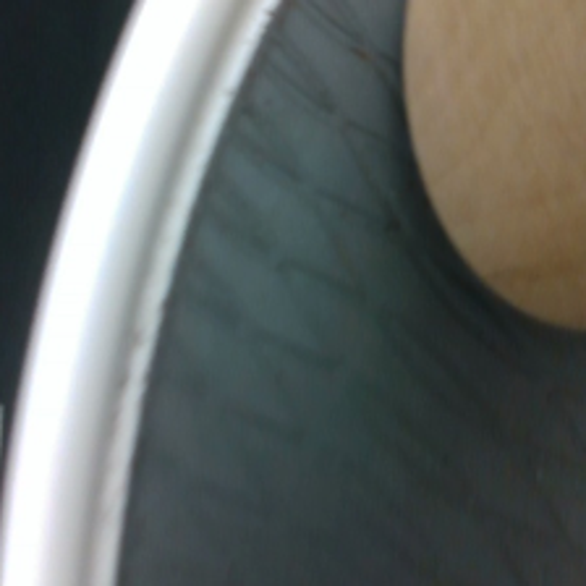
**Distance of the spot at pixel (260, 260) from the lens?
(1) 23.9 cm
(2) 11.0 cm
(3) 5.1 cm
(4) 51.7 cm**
(2) 11.0 cm

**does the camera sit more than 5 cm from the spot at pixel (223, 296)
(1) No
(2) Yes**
(2) Yes

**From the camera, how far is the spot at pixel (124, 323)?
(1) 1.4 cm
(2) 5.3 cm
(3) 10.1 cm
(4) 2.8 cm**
(3) 10.1 cm

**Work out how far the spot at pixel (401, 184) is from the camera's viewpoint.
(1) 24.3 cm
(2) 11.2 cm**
(2) 11.2 cm

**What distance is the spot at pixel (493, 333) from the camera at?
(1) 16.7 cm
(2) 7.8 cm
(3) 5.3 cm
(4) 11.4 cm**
(4) 11.4 cm

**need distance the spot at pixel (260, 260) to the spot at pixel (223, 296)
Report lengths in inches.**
0.3 in.

